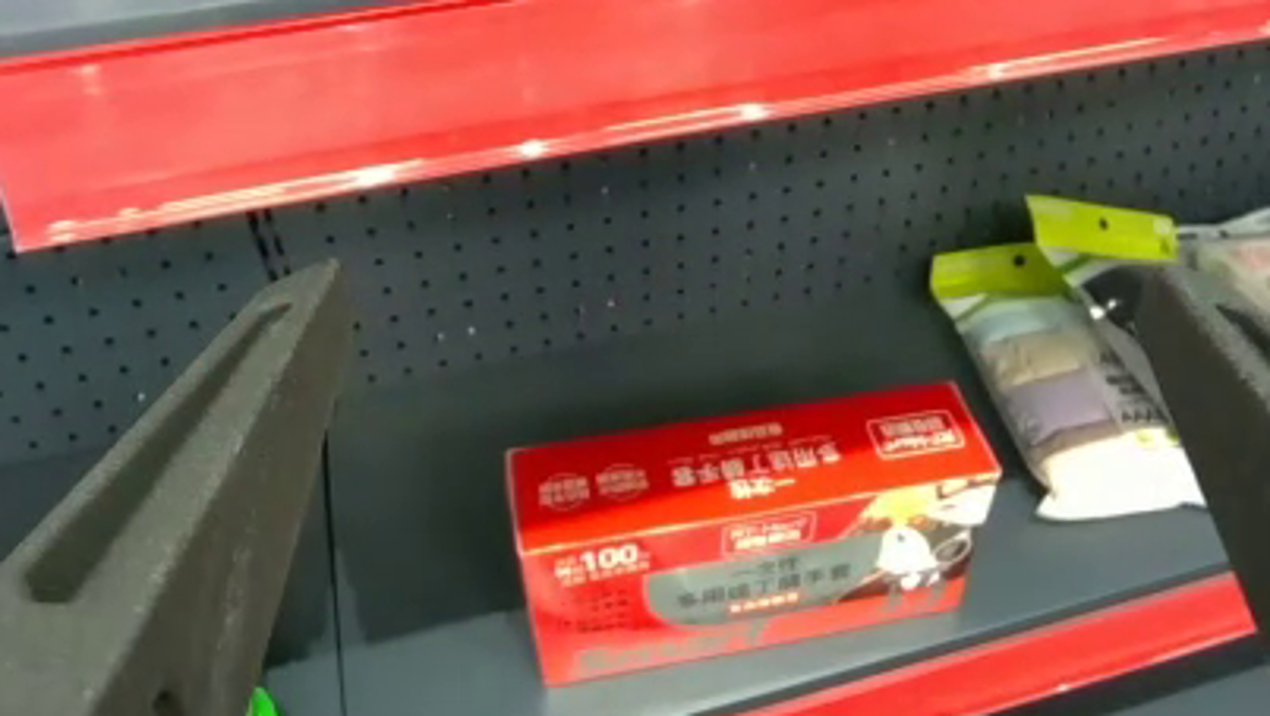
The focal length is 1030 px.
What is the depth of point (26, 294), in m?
0.623
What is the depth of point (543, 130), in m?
0.248
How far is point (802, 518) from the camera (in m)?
0.494
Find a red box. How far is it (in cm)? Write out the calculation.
Position in the image: (761, 528)
Edges: (521, 569), (991, 495)
Span in the image = sqrt((991 - 521)^2 + (569 - 495)^2) = 476 px
True span ≈ 23.2 cm
Depth = focal length * true span / span in the image = 1030 * 23.2 / 476 = 50.2 cm
